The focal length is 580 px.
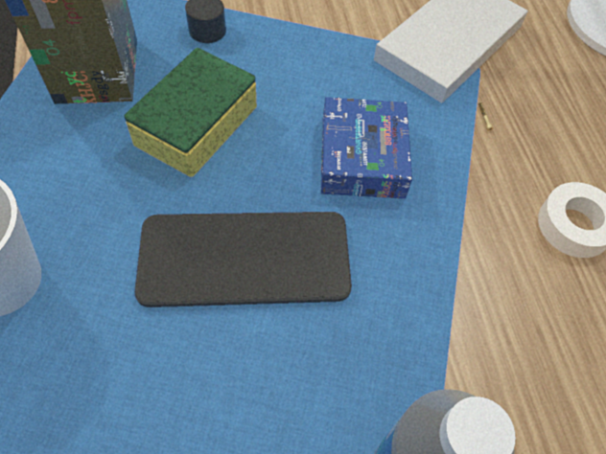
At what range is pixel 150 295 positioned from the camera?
41.3 centimetres

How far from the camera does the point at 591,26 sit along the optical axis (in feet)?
1.894

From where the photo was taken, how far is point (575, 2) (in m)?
0.596

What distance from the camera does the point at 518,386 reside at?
1.307 ft

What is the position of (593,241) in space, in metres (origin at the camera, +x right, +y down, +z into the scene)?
(0.224, 0.012, 0.439)

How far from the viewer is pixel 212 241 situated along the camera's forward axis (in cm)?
43.7

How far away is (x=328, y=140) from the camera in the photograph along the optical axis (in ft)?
1.529

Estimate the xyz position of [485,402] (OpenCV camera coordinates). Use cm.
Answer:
(8.1, 7.8, 25.5)

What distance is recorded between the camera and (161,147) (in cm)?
46.2

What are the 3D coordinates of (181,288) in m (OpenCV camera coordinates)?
(-0.087, 0.044, 0.417)

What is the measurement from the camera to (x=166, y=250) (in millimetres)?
432

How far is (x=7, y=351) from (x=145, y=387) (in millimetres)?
98

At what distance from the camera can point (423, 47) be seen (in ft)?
1.766
